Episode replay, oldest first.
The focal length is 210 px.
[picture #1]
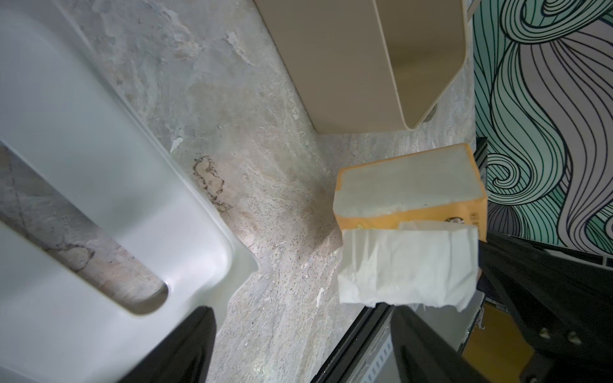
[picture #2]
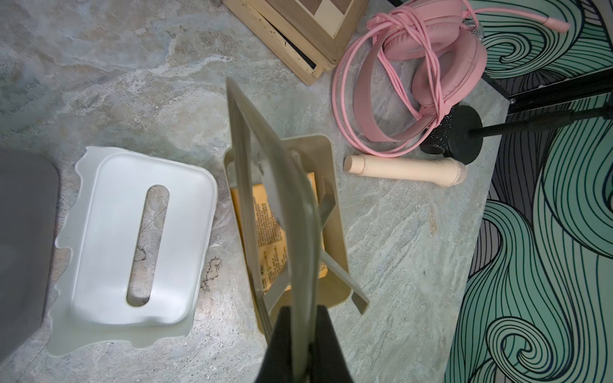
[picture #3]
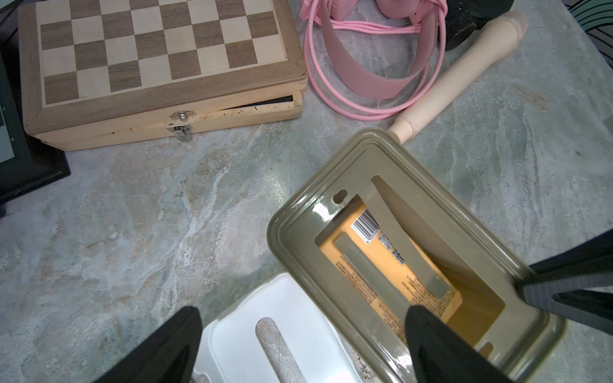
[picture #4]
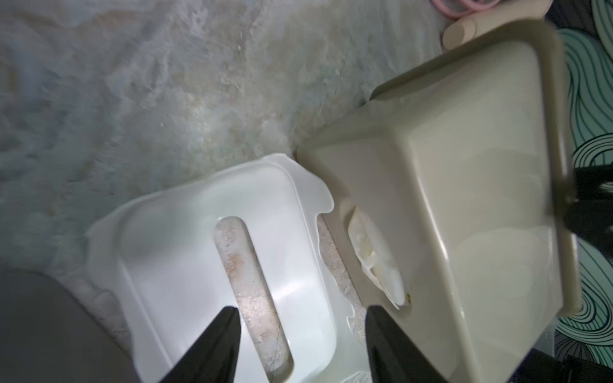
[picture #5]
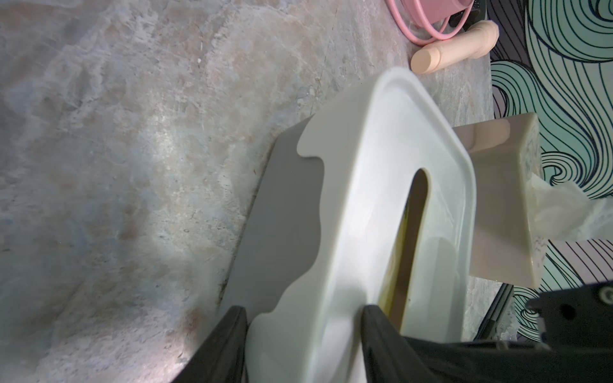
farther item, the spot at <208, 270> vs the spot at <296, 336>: The spot at <208, 270>.
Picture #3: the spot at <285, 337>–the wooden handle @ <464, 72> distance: 363 mm.
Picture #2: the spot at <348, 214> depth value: 349 mm.
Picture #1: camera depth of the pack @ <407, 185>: 154 mm.
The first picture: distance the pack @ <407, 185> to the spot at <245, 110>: 133 mm.
